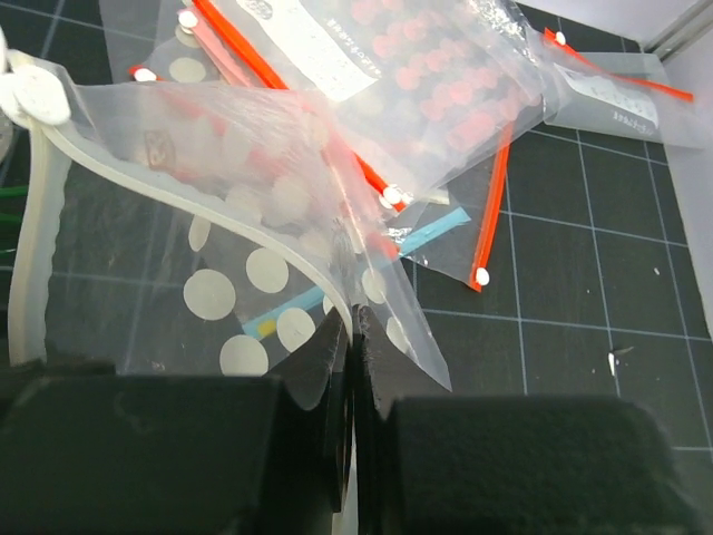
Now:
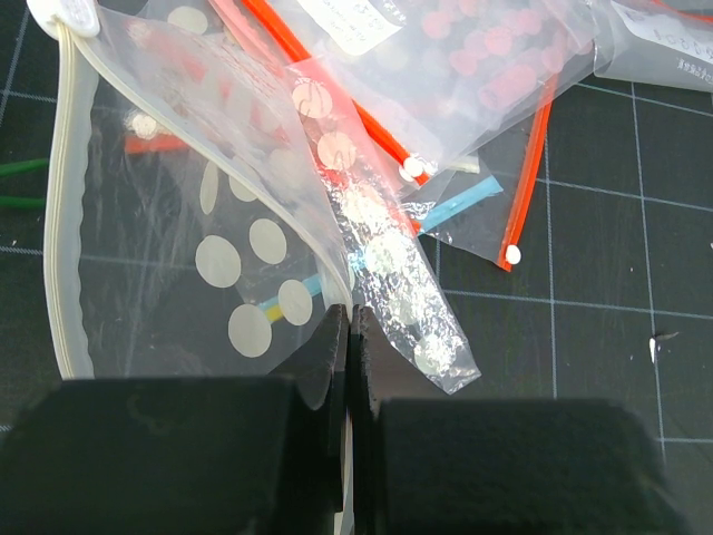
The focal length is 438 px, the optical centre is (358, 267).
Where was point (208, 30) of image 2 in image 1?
[206, 78]
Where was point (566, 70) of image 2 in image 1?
[520, 119]
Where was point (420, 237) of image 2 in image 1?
[400, 259]
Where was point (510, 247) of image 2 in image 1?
[480, 270]
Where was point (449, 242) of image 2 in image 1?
[425, 264]
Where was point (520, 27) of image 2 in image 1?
[480, 82]
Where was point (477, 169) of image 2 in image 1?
[447, 201]
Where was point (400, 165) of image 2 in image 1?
[380, 194]
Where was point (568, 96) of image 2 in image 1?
[523, 140]
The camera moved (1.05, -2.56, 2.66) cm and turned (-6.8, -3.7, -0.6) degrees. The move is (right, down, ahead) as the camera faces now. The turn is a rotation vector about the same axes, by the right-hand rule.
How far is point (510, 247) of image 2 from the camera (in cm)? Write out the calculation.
Same point in image 1: (480, 270)
Lens distortion: small
Without the rotation = (480, 270) rotated by (6.8, 3.7, 0.6) degrees = (512, 219)
Disparity in y = 219 − 247 = -28 px
Pixels from centre = 219 − 267 = -48 px
Depth = (focal length × move down − pixels from centre × move ahead) / disparity = (438 × (-2.56) − (-48) × 2.66) / (-28) = (-1121.28 − (-127.68)) / (-28) = -993.6 / (-28) = 35.5 cm
